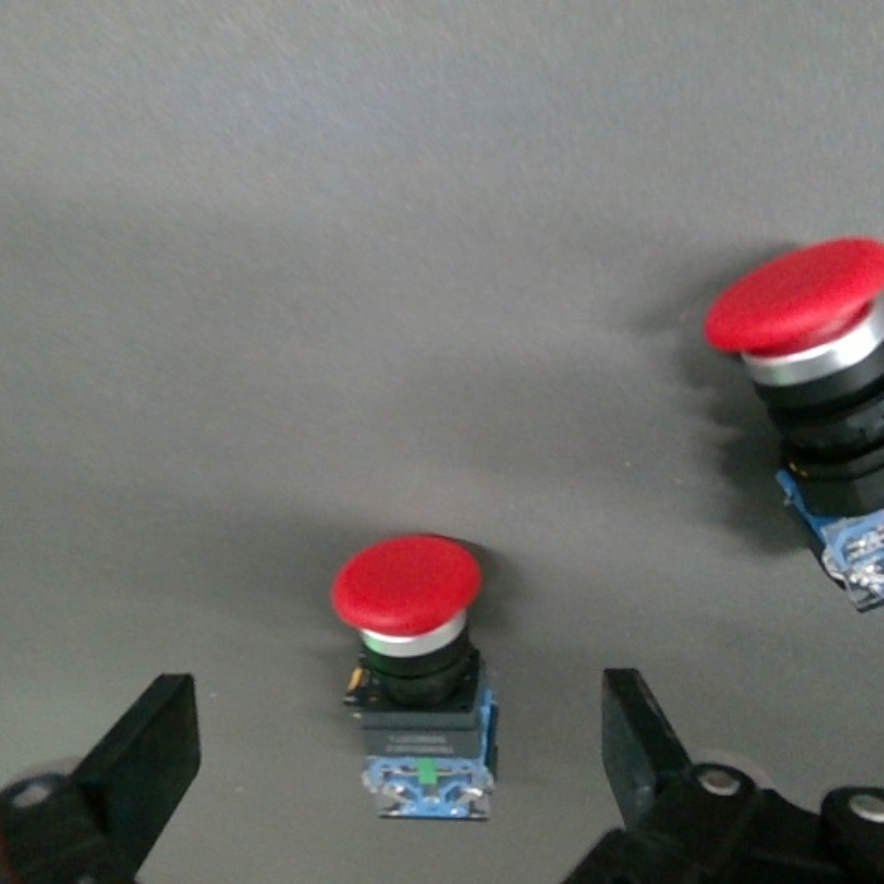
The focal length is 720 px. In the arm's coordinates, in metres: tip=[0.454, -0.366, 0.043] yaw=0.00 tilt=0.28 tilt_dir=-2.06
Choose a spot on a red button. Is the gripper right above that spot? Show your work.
Red button: at (411, 665)
Where the gripper would land: (419, 661)
Gap right in the image ≈ -0.002 m
Gap up in the image ≈ -0.001 m
Image right, in the arm's axes = (cos(yaw), sin(yaw)) = (cos(0.00), sin(0.00)) = (1.000, 0.000)
Image up, in the arm's axes = (-sin(yaw), cos(yaw)) = (0.000, 1.000)
Move = gap right × image right + gap up × image up = -0.002 × (1.000, 0.000) + (-0.001) × (0.000, 1.000) = (-0.002, -0.001) m
New position = tip + move = (0.454, -0.366) + (-0.002, -0.001) = (0.452, -0.367) m
Length of the move = √((-0.002)² + (-0.001)²) = 0.002 m
Lined up (within 0.02 m)? 0.002 < 0.02, so yes
